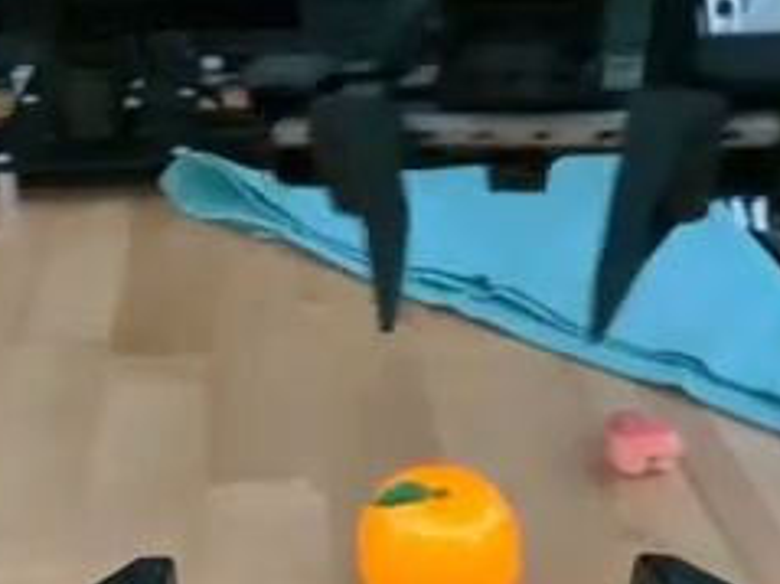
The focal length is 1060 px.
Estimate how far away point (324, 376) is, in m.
0.478
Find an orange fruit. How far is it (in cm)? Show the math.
Location: (438, 533)
Edges: (360, 549), (520, 549)
Size in the image = 520 - 360 = 160 px
True size ~ 5.0 cm
Distance from the camera = focal length * true size / size in the image = 1060 * 5.0 / 160 = 33.1 cm
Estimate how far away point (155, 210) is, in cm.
62.6
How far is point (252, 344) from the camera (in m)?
0.503
